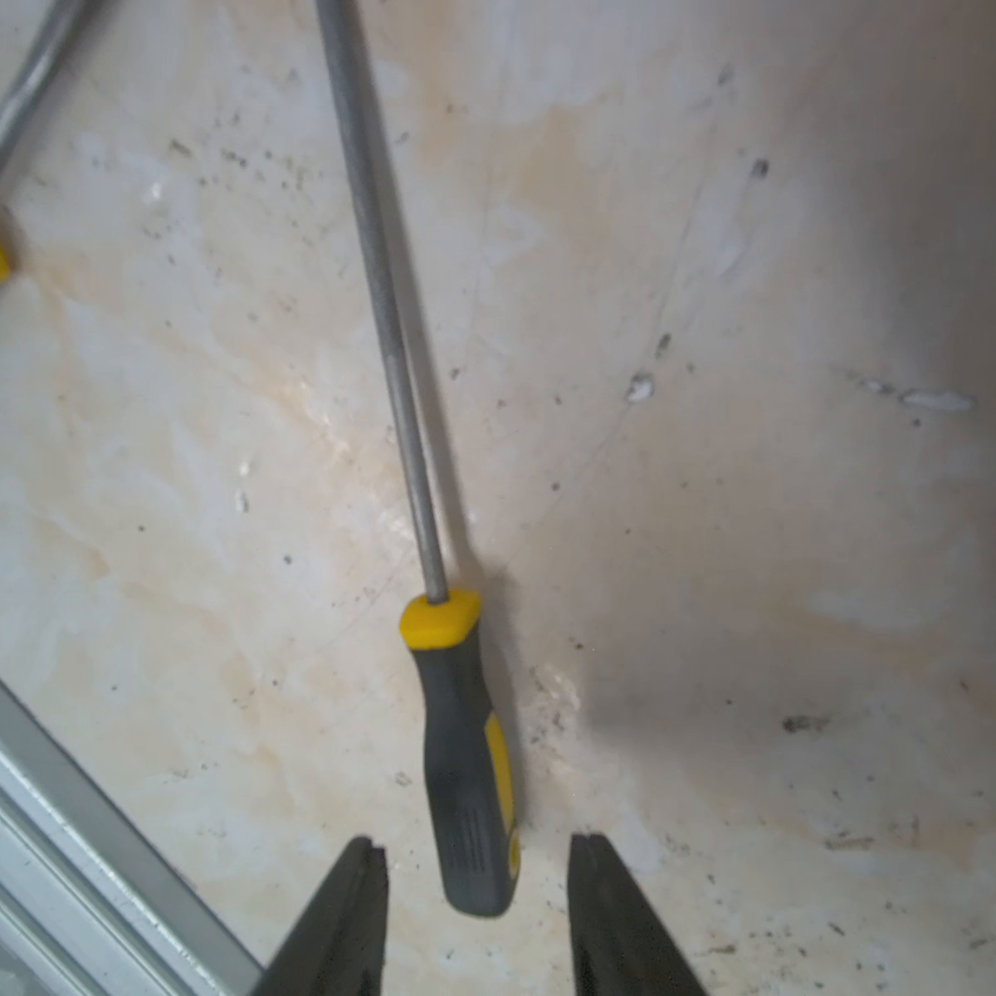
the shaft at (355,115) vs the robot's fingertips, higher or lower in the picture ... Higher.
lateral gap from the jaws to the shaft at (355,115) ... Left 2.0 centimeters.
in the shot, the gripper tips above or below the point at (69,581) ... Below.
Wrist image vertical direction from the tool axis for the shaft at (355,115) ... Up.
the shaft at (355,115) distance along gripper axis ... 3.8 centimeters.
